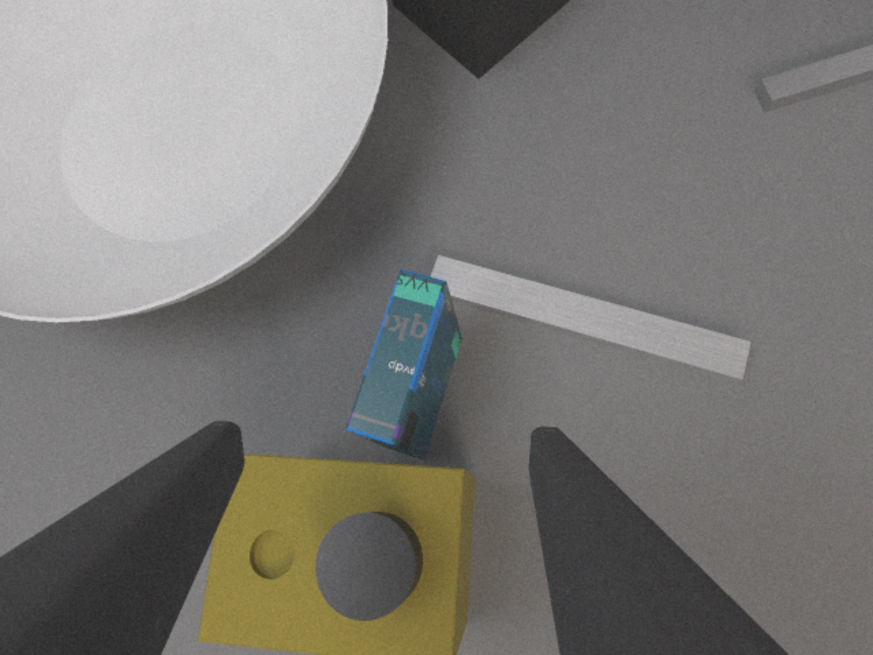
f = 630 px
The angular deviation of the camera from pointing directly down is 17°.
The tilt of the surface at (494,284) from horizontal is 0°.
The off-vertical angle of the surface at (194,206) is 90°.
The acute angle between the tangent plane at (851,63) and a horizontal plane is 0°.
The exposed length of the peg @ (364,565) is 14mm.
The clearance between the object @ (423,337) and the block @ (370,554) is 5mm.
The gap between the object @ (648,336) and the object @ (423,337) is 13mm.
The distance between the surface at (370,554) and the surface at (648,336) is 128mm.
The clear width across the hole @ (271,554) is 12mm.
